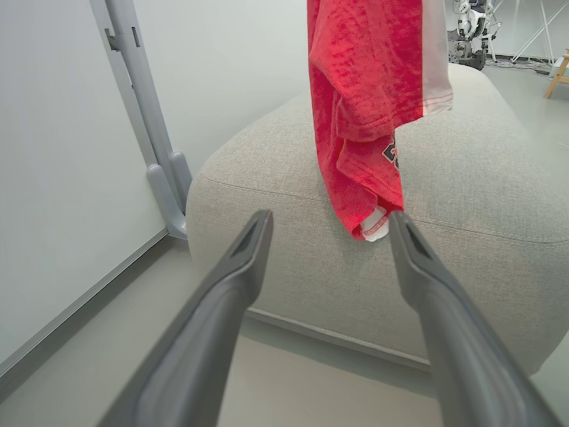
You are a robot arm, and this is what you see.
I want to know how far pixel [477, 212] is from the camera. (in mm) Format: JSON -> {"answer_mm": 303}
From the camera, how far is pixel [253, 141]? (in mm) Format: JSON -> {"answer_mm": 460}
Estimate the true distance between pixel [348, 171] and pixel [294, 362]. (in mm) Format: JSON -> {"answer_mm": 402}
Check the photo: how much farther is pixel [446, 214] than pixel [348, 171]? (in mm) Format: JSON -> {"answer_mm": 41}
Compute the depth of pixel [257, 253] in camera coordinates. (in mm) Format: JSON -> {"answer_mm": 89}
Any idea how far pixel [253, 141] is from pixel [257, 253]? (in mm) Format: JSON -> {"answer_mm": 394}
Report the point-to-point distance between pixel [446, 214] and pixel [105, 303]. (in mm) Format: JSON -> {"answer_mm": 696}
